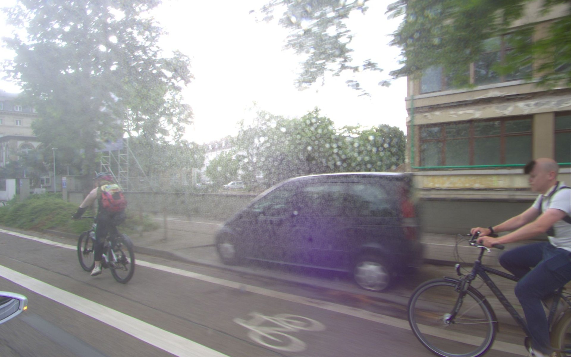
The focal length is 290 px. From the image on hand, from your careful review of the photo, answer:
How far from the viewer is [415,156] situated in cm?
1689

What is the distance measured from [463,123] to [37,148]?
46325 millimetres

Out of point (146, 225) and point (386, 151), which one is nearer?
point (146, 225)

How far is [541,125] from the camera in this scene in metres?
14.0

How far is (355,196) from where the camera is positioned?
4938 mm

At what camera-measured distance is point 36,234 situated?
9.26 m

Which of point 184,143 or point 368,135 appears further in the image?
point 368,135

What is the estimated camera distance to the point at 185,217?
1247cm

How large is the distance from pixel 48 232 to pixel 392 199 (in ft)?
36.3

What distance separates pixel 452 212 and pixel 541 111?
10.5 metres

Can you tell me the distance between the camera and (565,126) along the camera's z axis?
16062mm

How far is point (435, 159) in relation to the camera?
21645 mm

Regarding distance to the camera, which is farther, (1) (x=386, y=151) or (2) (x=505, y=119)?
(1) (x=386, y=151)

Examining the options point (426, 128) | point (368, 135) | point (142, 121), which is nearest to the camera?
point (426, 128)

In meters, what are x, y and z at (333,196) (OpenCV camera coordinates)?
(1.02, 0.25, 6.28)

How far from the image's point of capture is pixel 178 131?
119 ft

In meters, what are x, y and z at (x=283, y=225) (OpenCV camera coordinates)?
(-0.03, 0.71, 5.20)

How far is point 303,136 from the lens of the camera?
37512mm

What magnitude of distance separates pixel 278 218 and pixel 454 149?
66.6ft

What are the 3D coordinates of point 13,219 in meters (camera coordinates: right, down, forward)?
(-11.06, 1.39, 11.84)

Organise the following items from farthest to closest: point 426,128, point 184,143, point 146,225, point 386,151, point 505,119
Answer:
point 386,151 → point 184,143 → point 426,128 → point 505,119 → point 146,225

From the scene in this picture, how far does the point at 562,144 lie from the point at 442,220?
17.0 metres

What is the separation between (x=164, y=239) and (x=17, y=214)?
8.66 m
